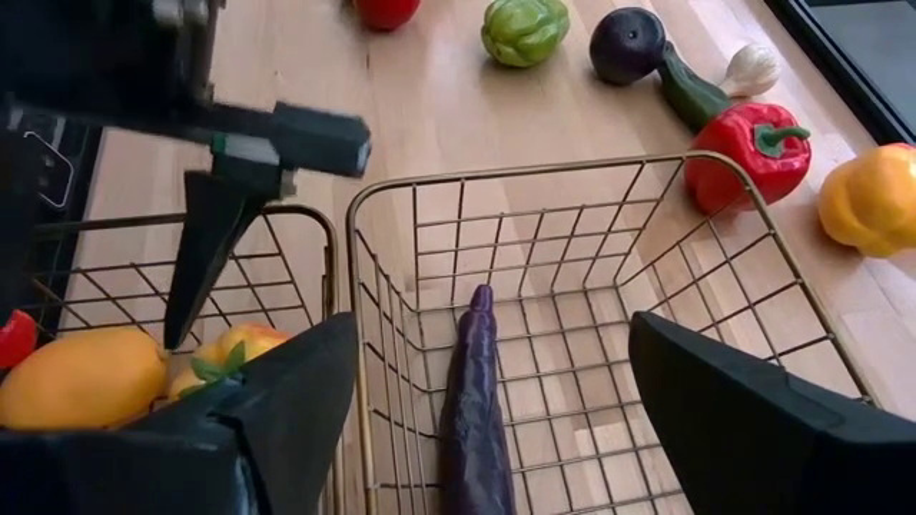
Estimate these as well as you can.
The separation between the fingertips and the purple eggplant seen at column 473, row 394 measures 18 cm.
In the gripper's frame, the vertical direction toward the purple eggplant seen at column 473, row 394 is down.
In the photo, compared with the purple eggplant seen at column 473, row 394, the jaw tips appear higher.
